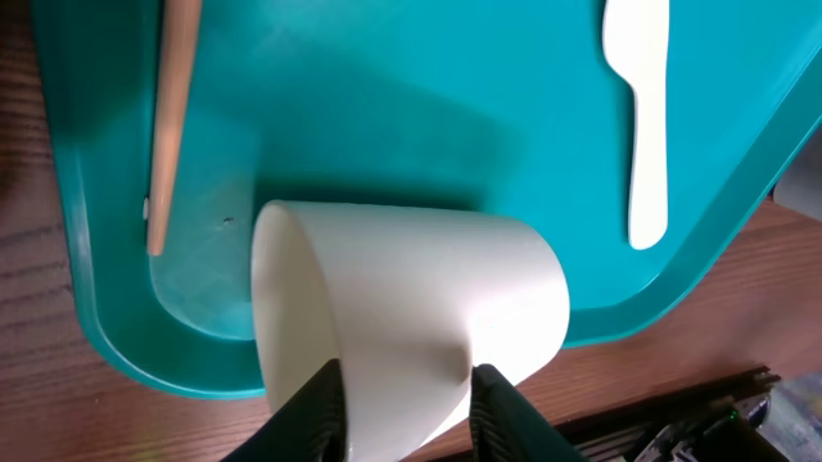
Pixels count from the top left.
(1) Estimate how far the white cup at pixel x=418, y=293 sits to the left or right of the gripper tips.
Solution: right: 2 millimeters
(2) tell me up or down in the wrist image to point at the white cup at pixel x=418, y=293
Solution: up
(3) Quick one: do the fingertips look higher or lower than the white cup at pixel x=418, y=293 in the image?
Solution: lower
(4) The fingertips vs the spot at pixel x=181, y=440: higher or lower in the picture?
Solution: higher
